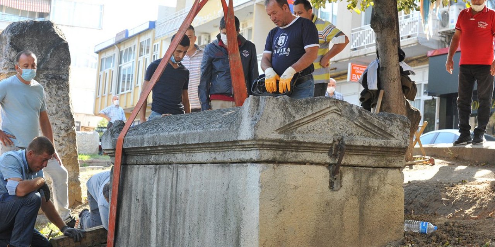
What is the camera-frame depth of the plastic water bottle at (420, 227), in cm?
379.1
